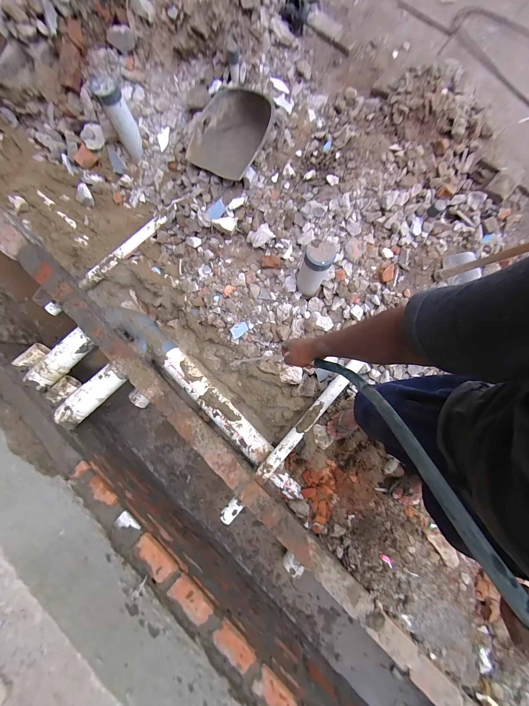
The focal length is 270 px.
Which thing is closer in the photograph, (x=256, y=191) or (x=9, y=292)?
(x=256, y=191)

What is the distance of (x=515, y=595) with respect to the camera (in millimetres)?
257

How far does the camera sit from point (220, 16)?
1.225 metres

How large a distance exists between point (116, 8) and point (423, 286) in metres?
1.983

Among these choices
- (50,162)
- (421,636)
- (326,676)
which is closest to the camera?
(421,636)

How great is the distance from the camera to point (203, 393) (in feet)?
4.243

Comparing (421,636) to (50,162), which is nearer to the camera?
(421,636)

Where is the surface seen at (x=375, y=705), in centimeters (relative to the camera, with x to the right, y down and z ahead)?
(55.4, 171.9, 138.9)

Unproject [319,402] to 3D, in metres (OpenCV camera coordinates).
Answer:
(0.257, 0.219, 1.232)

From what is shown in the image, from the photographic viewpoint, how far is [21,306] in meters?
1.830

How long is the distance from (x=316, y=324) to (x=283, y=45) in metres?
1.566

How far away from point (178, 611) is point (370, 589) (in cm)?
75.9

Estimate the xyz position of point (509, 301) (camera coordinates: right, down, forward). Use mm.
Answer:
(184, -40, 190)

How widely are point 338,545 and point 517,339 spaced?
4.330ft

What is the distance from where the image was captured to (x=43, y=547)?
2.963 feet

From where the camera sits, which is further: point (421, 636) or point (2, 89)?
point (2, 89)

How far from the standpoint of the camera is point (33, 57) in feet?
4.623

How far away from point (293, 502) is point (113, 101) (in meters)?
2.042

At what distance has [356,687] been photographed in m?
1.401

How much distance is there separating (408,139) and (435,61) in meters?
0.492

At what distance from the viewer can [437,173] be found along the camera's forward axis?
1.178 metres

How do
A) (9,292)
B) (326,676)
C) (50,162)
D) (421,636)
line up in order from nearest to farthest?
(421,636) < (326,676) < (50,162) < (9,292)

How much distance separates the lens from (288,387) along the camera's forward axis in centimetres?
132.0
